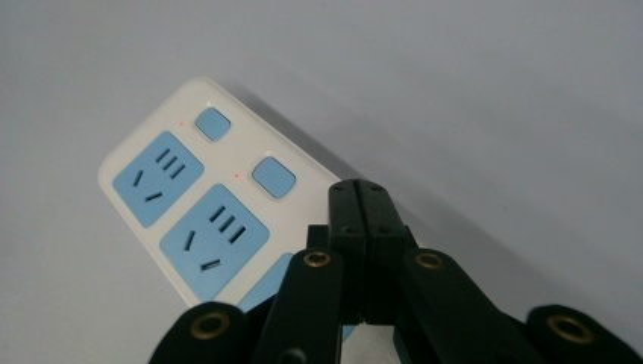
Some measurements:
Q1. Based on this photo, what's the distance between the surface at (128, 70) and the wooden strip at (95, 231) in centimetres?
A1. I don't see any wooden strip in this image.

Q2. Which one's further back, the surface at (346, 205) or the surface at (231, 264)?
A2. The surface at (231, 264) sits farther back.

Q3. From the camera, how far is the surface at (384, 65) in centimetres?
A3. 16.6 centimetres, roughly.

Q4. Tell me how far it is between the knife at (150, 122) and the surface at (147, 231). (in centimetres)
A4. The camera can't see the knife from here.

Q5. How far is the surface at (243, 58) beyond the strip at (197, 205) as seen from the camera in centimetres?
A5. Around 6.5 centimetres, I think.

